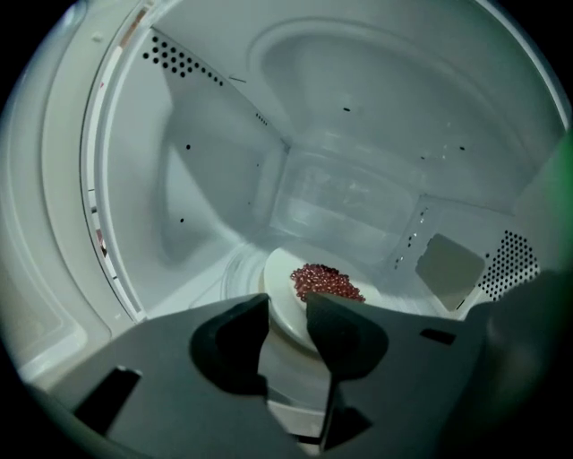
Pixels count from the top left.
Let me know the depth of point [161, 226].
Approx. 10 cm

